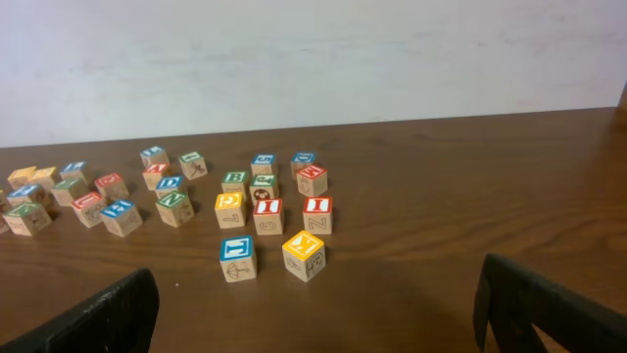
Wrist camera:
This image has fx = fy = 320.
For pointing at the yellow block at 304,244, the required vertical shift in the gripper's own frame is down.
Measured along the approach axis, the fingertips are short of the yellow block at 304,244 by 0.178 m.
